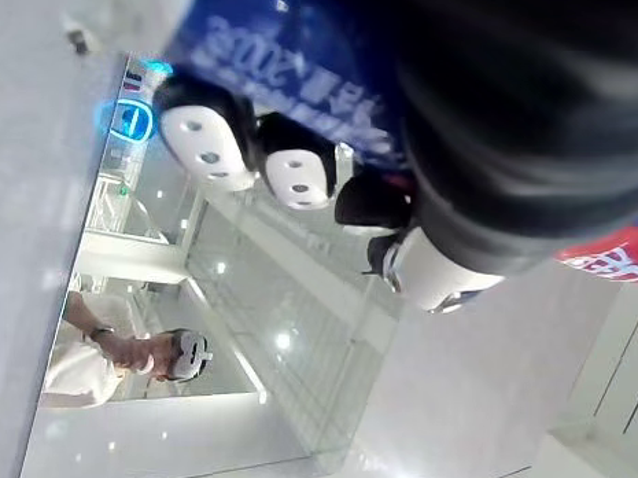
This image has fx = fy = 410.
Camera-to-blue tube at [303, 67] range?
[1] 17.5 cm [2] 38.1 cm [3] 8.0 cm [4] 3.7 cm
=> 3
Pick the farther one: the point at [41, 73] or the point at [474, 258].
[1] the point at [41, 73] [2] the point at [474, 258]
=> 1
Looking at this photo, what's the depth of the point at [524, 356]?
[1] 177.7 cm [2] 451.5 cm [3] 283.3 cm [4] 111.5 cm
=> 4
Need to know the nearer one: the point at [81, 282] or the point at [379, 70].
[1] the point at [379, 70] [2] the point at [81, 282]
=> 1
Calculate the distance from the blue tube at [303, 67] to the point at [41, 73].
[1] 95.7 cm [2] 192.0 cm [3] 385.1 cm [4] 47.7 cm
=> 4
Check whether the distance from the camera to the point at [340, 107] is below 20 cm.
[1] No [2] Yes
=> 2
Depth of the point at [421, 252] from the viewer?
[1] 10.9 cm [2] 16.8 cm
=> 1
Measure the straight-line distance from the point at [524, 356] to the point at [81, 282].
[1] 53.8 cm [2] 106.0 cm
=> 2
